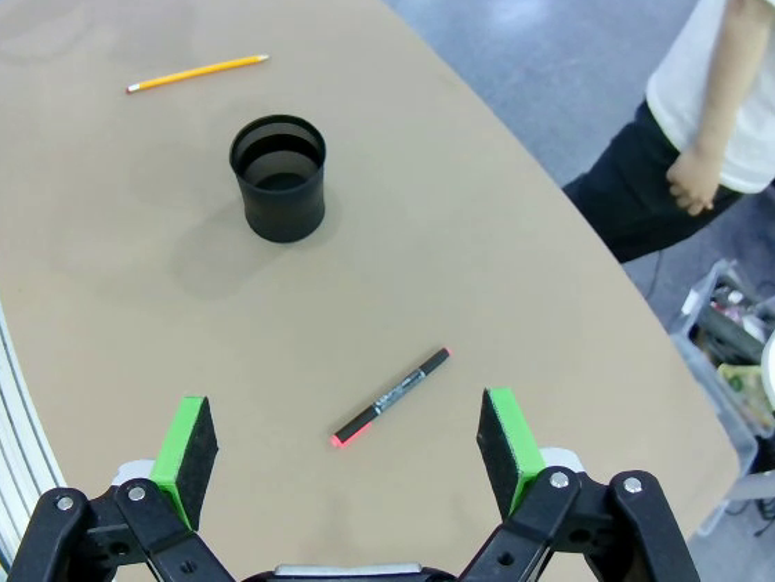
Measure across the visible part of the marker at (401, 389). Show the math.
Physical size ≈ 13.6 cm
Endpoints: (333, 445), (450, 350)
Size in pixels = √((450 - 333)² + (445 - 350)²) = 151 px
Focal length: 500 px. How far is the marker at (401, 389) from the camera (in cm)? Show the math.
Depth = focal length · physical size / size in pixels = 500 · 13.6 / 151 = 45.0 cm
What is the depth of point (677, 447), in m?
0.416
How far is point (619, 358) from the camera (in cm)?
45.4
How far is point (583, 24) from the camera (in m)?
2.073
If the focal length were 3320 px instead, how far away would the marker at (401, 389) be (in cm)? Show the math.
Depth = focal length · physical size / size in pixels = 3320 · 13.6 / 151 = 299.0 cm
